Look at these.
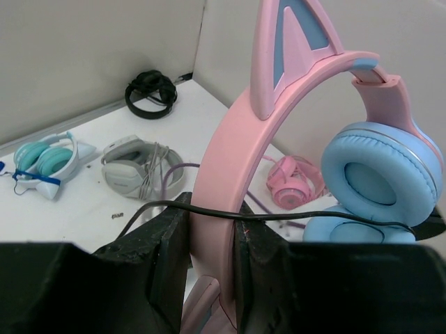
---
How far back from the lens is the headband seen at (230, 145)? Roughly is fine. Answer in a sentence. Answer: Seen from the camera, the headband seen at (230, 145) lies at a depth of 11 cm.
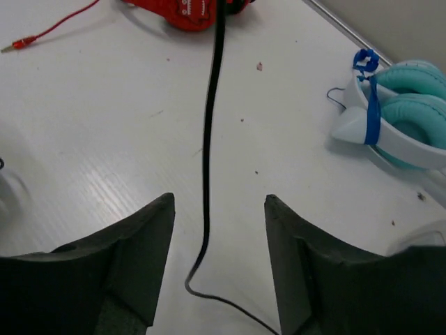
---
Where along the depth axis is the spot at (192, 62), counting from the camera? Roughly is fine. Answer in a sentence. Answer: The spot at (192, 62) is at a depth of 34 cm.
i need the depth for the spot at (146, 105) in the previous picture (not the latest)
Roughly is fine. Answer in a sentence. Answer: The spot at (146, 105) in the previous picture (not the latest) lies at roughly 92 cm from the camera.
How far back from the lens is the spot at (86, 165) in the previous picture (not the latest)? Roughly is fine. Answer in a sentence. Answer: From where the picture was taken, the spot at (86, 165) in the previous picture (not the latest) is about 73 cm away.
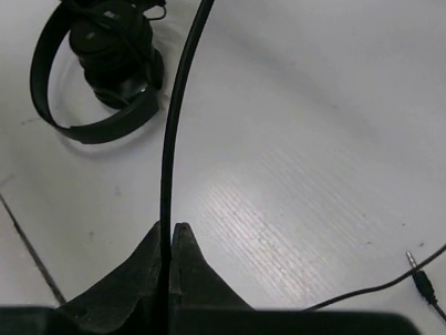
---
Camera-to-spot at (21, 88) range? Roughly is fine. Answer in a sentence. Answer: The distance from the camera to the spot at (21, 88) is 43 cm.
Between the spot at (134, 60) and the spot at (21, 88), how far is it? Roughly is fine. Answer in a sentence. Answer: The spot at (21, 88) and the spot at (134, 60) sit about 16 cm from each other.
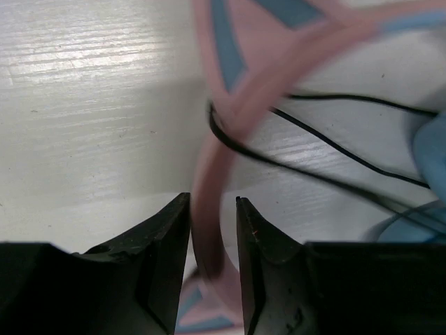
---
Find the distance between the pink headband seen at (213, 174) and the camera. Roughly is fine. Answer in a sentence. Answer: The distance from the camera to the pink headband seen at (213, 174) is 14 cm.
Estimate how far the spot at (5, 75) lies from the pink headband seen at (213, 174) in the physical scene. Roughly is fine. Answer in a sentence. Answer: The vector from the pink headband seen at (213, 174) to the spot at (5, 75) has a length of 10 cm.
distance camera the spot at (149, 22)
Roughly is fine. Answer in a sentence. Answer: Relative to the camera, the spot at (149, 22) sits at a depth of 12 cm.
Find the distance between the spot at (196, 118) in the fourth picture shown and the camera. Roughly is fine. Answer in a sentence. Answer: The camera's distance to the spot at (196, 118) in the fourth picture shown comes out to 14 cm.
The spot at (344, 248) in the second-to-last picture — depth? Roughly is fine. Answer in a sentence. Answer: By my estimate, the spot at (344, 248) in the second-to-last picture is 30 cm from the camera.
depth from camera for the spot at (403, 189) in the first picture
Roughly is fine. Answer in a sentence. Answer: By my estimate, the spot at (403, 189) in the first picture is 18 cm from the camera.
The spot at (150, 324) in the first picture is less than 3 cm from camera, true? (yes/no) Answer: no
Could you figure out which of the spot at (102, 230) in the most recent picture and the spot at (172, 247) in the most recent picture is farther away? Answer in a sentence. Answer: As for the spot at (102, 230) in the most recent picture and the spot at (172, 247) in the most recent picture, the farther away is the spot at (102, 230) in the most recent picture.
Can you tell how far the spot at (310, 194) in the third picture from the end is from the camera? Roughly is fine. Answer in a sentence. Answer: The spot at (310, 194) in the third picture from the end sits 29 cm from the camera.
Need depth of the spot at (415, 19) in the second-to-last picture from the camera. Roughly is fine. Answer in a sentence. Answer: From where the picture was taken, the spot at (415, 19) in the second-to-last picture is about 36 cm away.
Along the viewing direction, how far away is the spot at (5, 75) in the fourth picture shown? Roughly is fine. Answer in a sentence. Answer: The range from the camera to the spot at (5, 75) in the fourth picture shown is 12 cm.
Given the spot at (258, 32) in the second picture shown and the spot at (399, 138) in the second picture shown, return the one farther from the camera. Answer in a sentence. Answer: From the camera's viewpoint, the farther of the spot at (258, 32) in the second picture shown and the spot at (399, 138) in the second picture shown is the spot at (258, 32) in the second picture shown.
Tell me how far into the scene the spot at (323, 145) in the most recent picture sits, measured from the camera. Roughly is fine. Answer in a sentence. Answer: From the lens, the spot at (323, 145) in the most recent picture is about 16 cm away.
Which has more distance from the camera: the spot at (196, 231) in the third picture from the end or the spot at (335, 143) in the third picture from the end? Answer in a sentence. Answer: Between the spot at (196, 231) in the third picture from the end and the spot at (335, 143) in the third picture from the end, the one that lies farther from the camera is the spot at (335, 143) in the third picture from the end.
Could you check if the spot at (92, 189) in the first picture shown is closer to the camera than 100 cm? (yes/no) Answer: yes
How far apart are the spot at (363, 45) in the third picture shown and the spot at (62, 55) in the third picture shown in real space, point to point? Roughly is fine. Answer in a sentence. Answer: A straight line from the spot at (363, 45) in the third picture shown to the spot at (62, 55) in the third picture shown would be 29 cm long.
